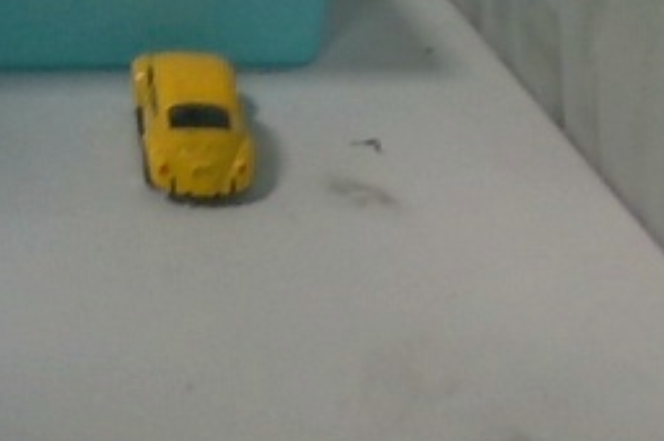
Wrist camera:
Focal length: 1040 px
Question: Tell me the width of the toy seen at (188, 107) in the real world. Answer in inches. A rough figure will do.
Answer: 2 inches

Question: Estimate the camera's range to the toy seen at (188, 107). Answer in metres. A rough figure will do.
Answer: 0.46 metres

